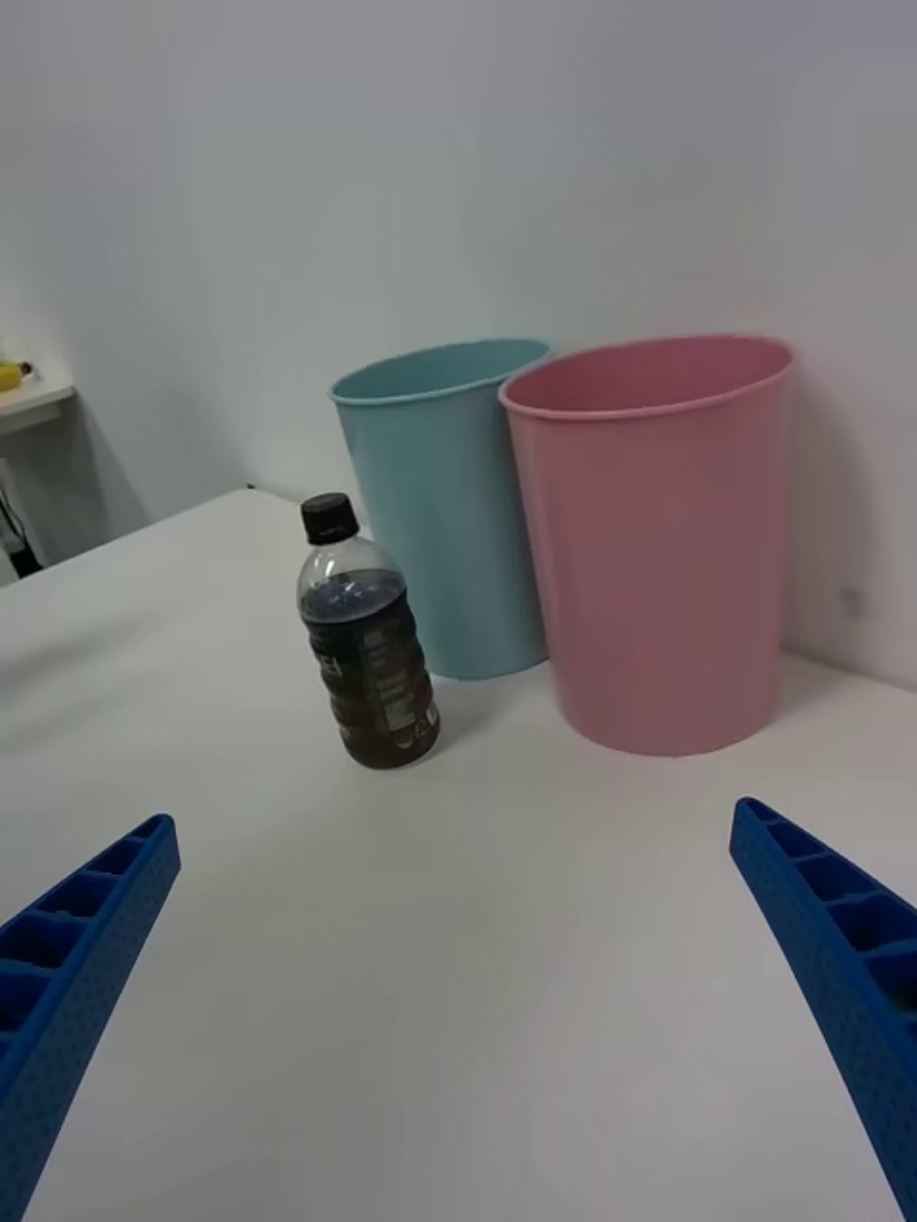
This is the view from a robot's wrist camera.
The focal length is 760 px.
Q: narrower than 3 cm, the bottle?
A. No
B. Yes
A: A
Q: i need the depth for the bottle
A. 94.0 cm
B. 45.9 cm
A: B
Q: Whats the length of the bottle
A. 8.7 cm
B. 4.1 cm
C. 18.4 cm
D. 39.2 cm
A: C
